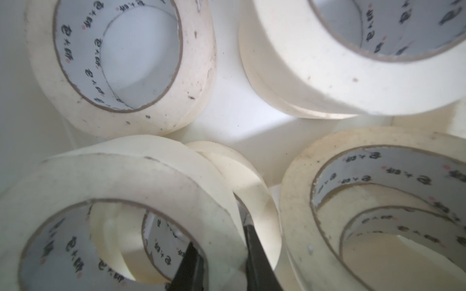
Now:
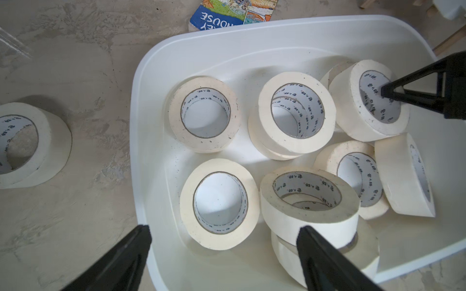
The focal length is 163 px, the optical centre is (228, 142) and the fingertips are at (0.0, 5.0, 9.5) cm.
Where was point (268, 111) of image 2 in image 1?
out of view
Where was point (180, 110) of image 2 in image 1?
[56, 51]
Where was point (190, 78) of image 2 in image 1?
out of view
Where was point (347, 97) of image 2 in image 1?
out of view
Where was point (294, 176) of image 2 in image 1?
[359, 157]
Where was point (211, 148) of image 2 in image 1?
[153, 131]
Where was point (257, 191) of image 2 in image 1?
[273, 212]
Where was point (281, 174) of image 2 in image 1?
[329, 160]
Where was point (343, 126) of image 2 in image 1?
out of view
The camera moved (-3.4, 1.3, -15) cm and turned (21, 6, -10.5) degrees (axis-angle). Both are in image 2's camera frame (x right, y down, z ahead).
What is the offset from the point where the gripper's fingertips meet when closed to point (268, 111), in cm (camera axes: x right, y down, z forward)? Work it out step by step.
Match in image 1: out of view, so can't triangulate
Depth ≈ 22.7 cm
Right of the camera ≈ 5.6 cm
Down from the camera ≈ -3.9 cm
From the fingertips = (right, down, depth) - fingertips = (5.6, -3.9, 22.7) - (0.0, 5.0, 9.5) = (5.6, -8.9, 13.2) cm
Between the fingers? no
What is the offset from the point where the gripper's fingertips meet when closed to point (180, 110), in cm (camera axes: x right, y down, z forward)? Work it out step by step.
Match in image 1: (56, 51)
Lens distortion: small
Without the rotation = (56, 51) rotated by (-21, -6, 10.5) degrees = (62, 85)
Disparity in x = 62 - 180 = -118 px
Pixels from centre = 62 - 228 = -166 px
Depth = (focal length · move right - pixels from centre · move ahead) / disparity = (163 · (-3.4) - (-166) · (-15)) / (-118) = (-554.2 - 2490) / (-118) = -3044.2 / (-118) = 25.8 cm
Right of the camera ≈ -7.5 cm
Down from the camera ≈ -4.7 cm
From the fingertips = (right, down, depth) - fingertips = (-7.5, -4.7, 25.8) - (0.0, 5.0, 9.5) = (-7.5, -9.7, 16.3) cm
Between the fingers? no
